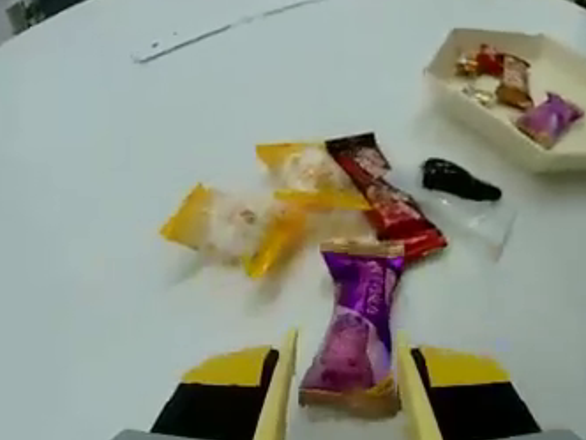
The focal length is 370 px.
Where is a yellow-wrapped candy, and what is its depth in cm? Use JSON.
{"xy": [255, 232], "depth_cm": 18.1}
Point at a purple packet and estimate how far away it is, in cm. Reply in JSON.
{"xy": [350, 377], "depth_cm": 13.4}
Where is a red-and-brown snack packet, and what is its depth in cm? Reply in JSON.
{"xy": [396, 218], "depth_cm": 19.7}
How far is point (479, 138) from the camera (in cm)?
26.6
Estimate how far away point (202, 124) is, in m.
0.28
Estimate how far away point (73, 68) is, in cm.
39.1
